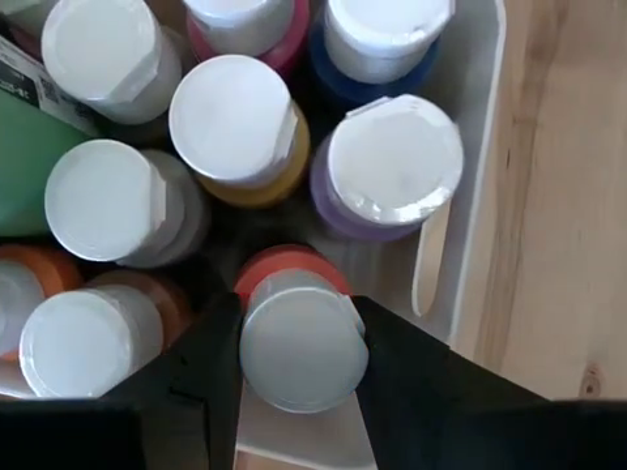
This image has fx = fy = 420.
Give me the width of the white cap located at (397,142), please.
approximately 2.7 centimetres
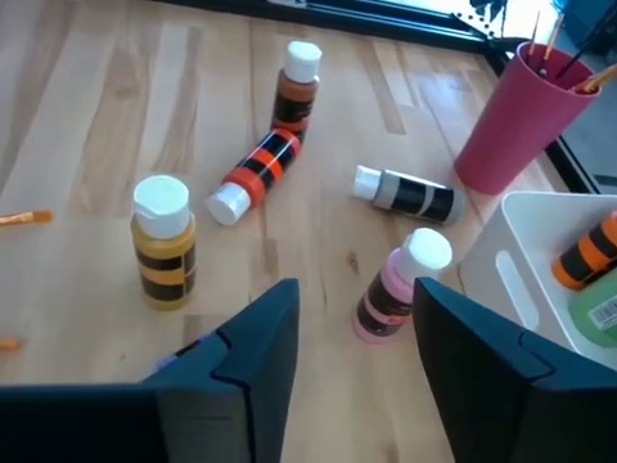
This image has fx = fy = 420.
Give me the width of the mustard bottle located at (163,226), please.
approximately 3.1 centimetres
